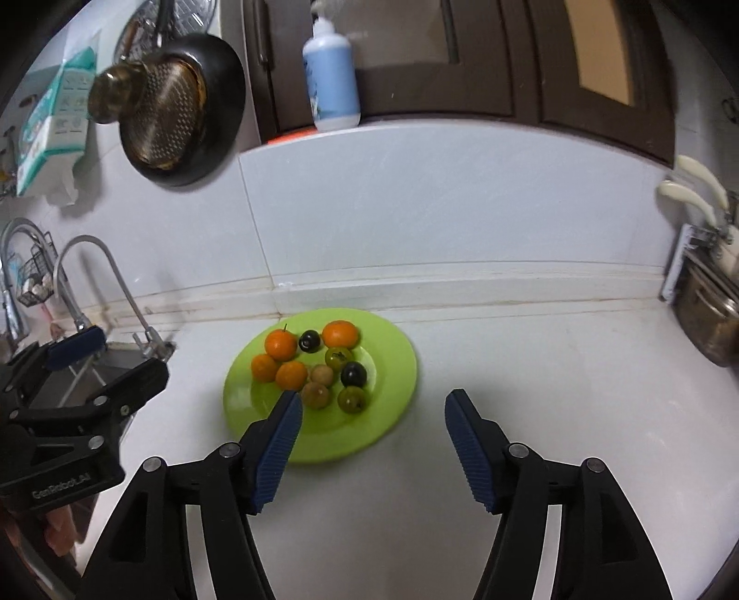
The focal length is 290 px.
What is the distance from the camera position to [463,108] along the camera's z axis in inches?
11.48

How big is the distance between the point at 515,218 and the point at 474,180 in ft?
0.25

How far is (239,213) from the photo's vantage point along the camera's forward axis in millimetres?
335

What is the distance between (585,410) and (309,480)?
284 mm

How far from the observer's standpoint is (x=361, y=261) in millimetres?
376

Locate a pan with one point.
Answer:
(180, 106)

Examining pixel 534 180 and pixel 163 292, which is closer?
pixel 534 180

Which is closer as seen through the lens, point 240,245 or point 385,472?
point 385,472

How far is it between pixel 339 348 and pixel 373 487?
0.496 ft

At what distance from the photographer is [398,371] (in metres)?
0.29

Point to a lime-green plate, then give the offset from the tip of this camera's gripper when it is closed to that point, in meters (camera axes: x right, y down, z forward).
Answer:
(393, 360), offset (0.020, 0.010, 0.175)

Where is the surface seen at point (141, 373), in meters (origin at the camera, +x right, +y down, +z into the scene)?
(-0.109, 0.026, 0.099)

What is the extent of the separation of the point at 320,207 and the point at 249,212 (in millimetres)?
99

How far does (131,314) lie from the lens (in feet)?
1.47

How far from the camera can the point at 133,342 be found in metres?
0.42

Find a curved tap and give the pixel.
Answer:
[118,274]

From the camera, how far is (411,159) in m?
0.29

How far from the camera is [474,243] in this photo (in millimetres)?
348

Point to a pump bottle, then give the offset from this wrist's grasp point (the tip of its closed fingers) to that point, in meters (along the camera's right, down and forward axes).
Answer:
[330, 79], offset (-0.049, -0.305, 0.105)

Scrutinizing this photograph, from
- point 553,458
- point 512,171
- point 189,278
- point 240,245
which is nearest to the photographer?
point 553,458

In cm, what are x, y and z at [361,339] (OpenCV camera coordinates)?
(-1.4, 2.7, 34.2)
